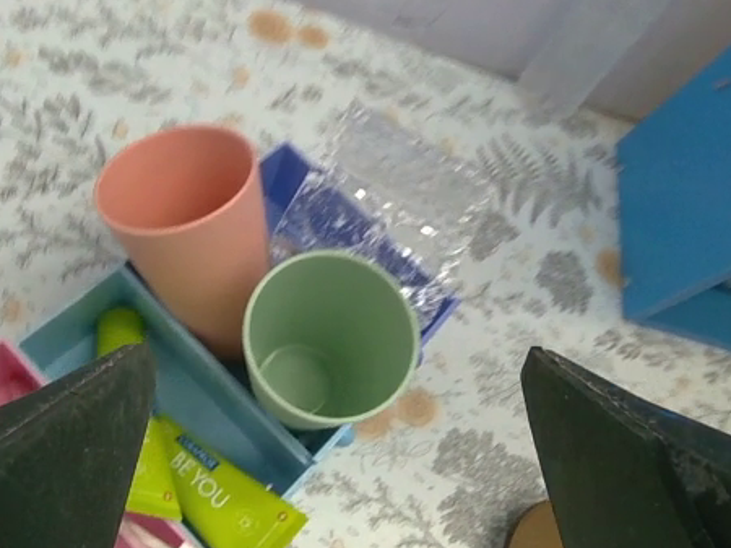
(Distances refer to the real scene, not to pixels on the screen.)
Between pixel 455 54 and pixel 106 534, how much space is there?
61.5cm

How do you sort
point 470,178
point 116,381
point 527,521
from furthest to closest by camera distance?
point 527,521
point 470,178
point 116,381

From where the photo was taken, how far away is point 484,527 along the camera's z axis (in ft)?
1.511

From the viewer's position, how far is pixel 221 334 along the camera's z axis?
0.382 meters

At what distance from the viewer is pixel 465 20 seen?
0.619m

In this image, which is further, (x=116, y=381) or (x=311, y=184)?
(x=311, y=184)

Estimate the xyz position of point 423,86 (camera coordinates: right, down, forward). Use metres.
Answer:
(0.055, -0.178, 0.613)

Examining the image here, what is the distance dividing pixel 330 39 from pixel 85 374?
1.764 ft

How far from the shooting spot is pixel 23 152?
0.457 metres

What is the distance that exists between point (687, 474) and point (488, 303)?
0.461m

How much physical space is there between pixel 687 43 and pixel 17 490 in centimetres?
68.0

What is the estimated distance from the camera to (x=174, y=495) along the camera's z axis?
1.069 feet

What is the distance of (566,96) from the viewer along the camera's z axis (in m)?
0.628

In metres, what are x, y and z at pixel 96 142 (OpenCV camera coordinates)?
(-0.205, -0.100, 0.480)

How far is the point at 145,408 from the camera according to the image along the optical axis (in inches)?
5.63

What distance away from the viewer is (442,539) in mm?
448

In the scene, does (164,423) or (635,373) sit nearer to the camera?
(164,423)

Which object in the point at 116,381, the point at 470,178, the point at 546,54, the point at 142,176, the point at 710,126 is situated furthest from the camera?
the point at 546,54

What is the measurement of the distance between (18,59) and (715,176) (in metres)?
0.559

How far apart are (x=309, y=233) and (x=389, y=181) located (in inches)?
2.53

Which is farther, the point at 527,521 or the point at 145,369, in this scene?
the point at 527,521

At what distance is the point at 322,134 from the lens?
554 mm

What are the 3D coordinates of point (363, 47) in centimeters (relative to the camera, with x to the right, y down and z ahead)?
(-0.3, -21.4, 60.8)
